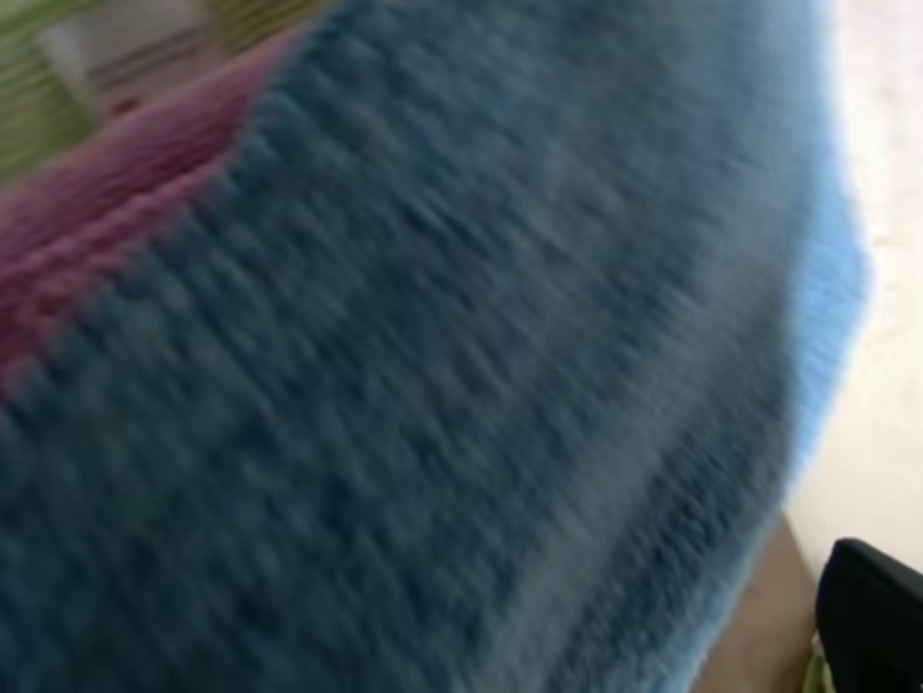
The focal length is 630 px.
In the wrist camera view, aligning the jaws with the white label seen at (131, 47) takes a move of 8 centimeters left and 7 centimeters up.
The fingertips would come level with the white label seen at (131, 47) after a forward move of 6 centimeters.
